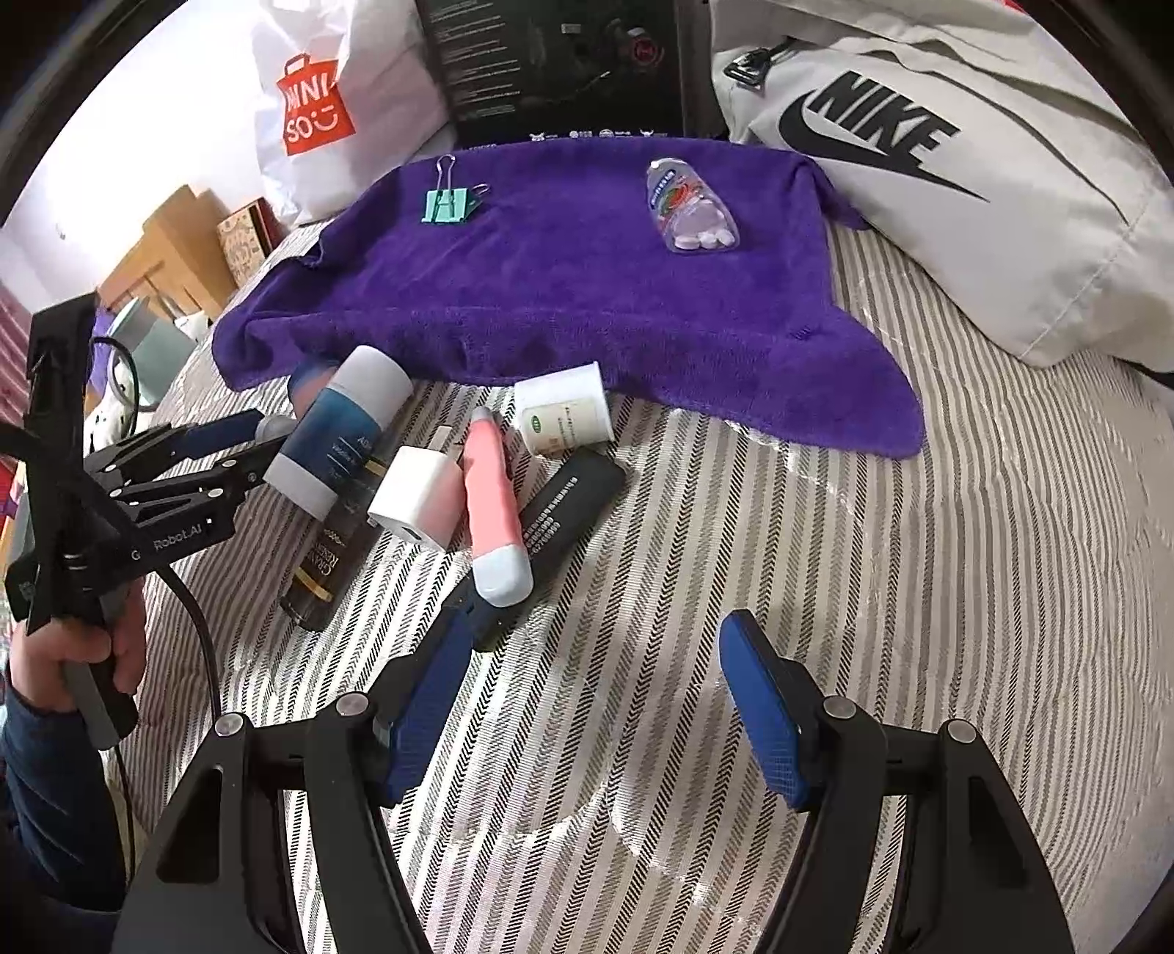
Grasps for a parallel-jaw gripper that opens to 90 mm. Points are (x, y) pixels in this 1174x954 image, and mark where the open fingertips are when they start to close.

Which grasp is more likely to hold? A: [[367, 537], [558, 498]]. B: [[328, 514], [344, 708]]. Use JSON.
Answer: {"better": "A", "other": "misses"}

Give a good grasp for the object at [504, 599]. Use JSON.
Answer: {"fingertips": [[370, 545], [548, 481]]}

